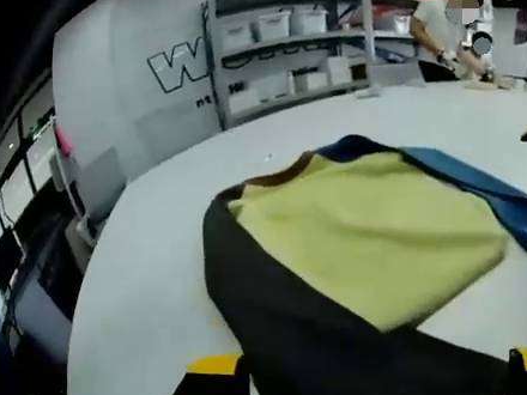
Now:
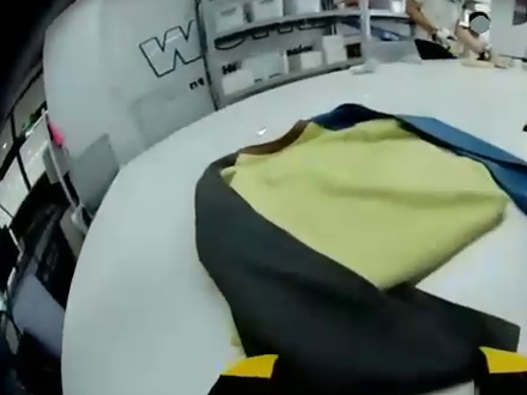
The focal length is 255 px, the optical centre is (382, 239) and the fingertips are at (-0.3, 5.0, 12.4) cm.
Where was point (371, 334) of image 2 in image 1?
[373, 375]
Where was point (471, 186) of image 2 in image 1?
[473, 224]
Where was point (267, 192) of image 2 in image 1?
[274, 228]
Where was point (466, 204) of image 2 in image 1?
[467, 243]
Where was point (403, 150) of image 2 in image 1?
[406, 185]
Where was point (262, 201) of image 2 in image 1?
[269, 238]
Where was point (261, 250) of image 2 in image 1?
[269, 291]
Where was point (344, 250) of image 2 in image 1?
[347, 292]
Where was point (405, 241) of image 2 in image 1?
[407, 283]
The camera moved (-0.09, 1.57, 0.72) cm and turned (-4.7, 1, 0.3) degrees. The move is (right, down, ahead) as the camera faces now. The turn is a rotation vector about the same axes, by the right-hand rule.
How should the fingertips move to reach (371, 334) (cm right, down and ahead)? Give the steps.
In image 1: (373, 375)
Lens distortion: too large to triangulate
Estimated depth ≈ 12.5 cm
Right of the camera ≈ -0.6 cm
Down from the camera ≈ 4.9 cm
Offset = (right, down, depth) − fingertips = (-0.6, 4.9, 12.5) − (-0.3, 5.0, 12.4) = (-0.3, -0.1, 0.1) cm
Would the fingertips close on that exact spot? yes
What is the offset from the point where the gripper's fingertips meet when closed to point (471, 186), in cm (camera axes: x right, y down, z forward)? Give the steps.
In image 1: (473, 224)
Lens distortion: too large to triangulate
Estimated depth ≈ 22.2 cm
Right of the camera ≈ 8.2 cm
Down from the camera ≈ -4.9 cm
Offset = (right, down, depth) − fingertips = (8.2, -4.9, 22.2) − (-0.3, 5.0, 12.4) = (8.5, -9.9, 9.8) cm
Would the fingertips close on that exact spot? no
